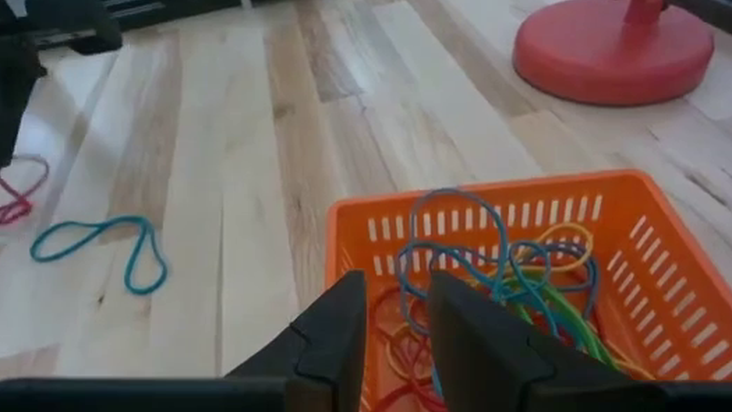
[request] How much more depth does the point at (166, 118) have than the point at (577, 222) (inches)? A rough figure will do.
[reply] 7 inches
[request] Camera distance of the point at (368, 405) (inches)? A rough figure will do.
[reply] 8 inches
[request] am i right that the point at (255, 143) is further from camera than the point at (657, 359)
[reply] yes
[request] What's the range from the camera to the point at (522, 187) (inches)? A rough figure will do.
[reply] 9 inches
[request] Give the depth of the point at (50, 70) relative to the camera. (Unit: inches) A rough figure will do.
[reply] 21 inches
